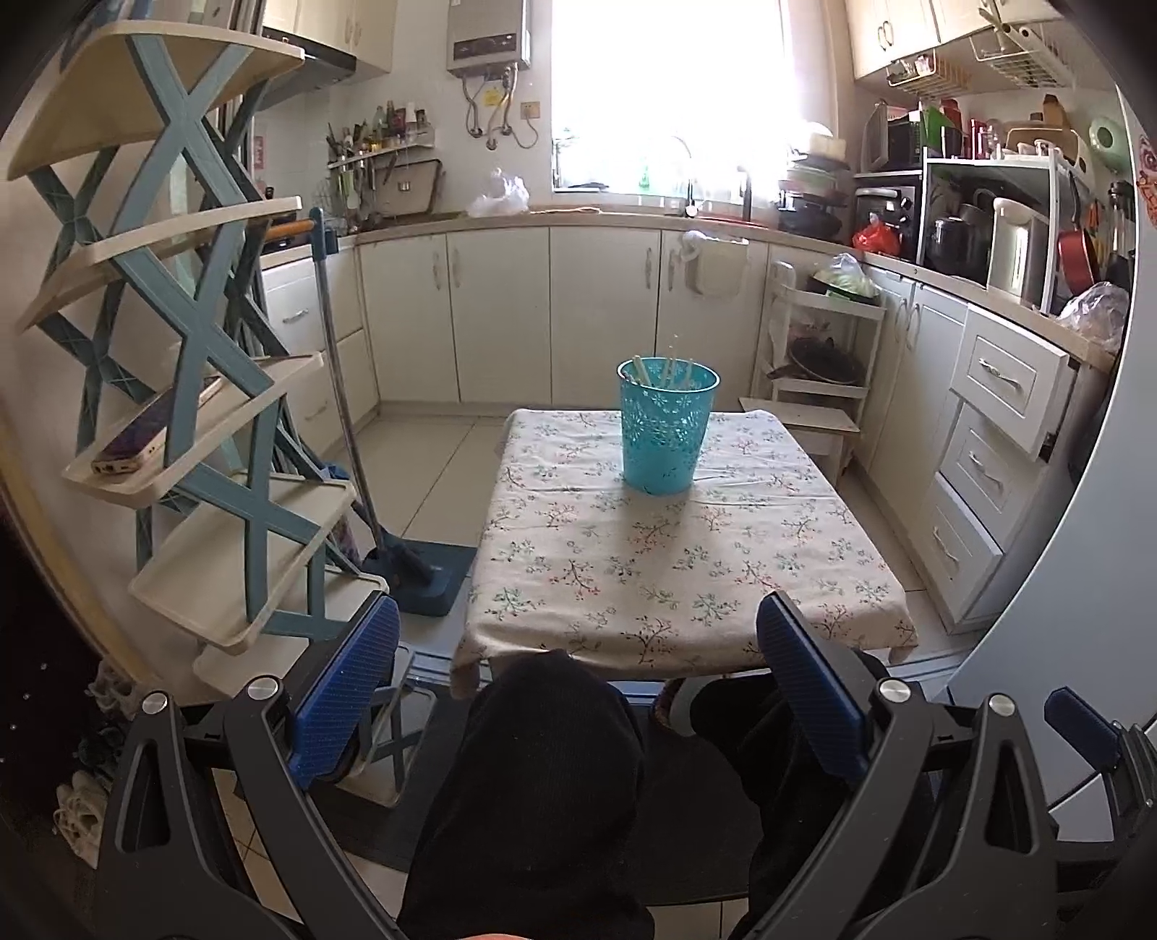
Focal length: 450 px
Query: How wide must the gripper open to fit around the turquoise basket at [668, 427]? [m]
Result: 0.113 m
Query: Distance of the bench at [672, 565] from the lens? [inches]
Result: 19.3 in
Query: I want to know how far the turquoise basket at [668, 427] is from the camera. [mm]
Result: 548 mm
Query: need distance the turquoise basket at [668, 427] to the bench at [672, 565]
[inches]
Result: 6.7 in
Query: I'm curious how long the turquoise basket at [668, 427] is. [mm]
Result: 196 mm
